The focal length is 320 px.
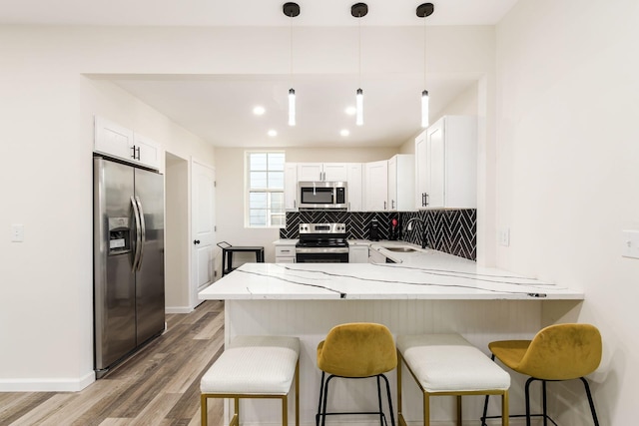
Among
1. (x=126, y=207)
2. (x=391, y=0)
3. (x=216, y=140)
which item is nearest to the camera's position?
(x=391, y=0)

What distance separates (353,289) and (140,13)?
2.28m

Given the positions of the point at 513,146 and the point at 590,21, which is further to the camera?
the point at 513,146

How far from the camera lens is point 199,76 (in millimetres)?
2389

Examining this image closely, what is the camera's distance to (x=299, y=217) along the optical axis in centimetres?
550

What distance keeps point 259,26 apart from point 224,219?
3748 millimetres

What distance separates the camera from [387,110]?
355 centimetres

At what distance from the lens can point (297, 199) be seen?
16.2 feet

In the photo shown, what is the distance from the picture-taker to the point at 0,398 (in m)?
2.28

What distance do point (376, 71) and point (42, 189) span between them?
8.47ft

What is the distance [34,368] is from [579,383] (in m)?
3.51

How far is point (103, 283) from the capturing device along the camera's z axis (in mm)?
2520

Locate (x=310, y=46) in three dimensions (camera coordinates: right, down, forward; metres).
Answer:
(-0.07, -1.21, 2.35)

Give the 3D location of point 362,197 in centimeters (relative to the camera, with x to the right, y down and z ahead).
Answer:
(67, -25, 504)

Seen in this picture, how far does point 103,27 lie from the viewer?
7.64 ft

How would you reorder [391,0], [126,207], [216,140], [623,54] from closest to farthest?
[623,54], [391,0], [126,207], [216,140]

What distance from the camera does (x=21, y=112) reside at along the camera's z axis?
2.35 meters

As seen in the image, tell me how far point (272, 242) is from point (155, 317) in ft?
8.13

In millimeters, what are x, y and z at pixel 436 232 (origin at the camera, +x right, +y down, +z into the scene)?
(1387, 236, 3838)

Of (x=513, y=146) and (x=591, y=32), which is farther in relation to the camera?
(x=513, y=146)

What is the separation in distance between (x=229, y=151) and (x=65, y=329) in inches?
147

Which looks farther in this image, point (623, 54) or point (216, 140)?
point (216, 140)

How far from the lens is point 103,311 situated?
8.24ft
